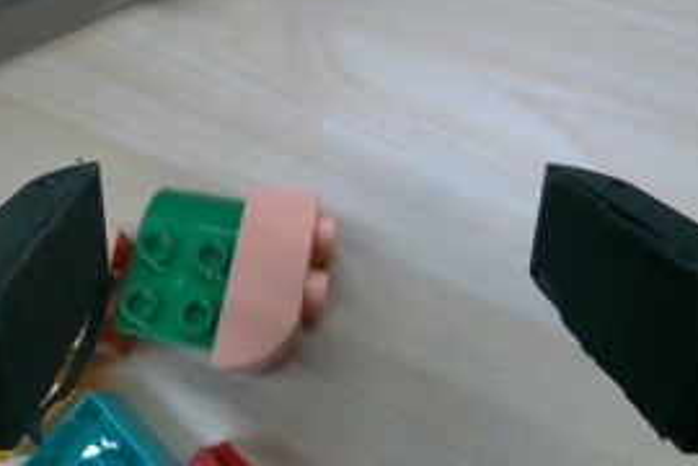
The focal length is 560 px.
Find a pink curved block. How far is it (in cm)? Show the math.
Location: (277, 252)
Edge pixels: (258, 368), (298, 191)
Size in the image = sqrt((298 - 258)**2 + (368 - 191)**2) = 181 px
Actual size ~ 4.5 cm
Depth = focal length * actual size / size in the image = 560 * 4.5 / 181 = 13.9 cm
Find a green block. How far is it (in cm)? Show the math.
Location: (174, 283)
Edge pixels: (162, 339), (194, 195)
Size in the image = sqrt((194 - 162)**2 + (339 - 195)**2) = 148 px
Actual size ~ 4.2 cm
Depth = focal length * actual size / size in the image = 560 * 4.2 / 148 = 15.9 cm
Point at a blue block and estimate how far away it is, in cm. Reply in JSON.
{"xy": [102, 436], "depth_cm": 15.2}
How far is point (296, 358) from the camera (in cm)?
16.4
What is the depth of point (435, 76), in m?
0.197
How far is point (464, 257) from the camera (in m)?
0.170
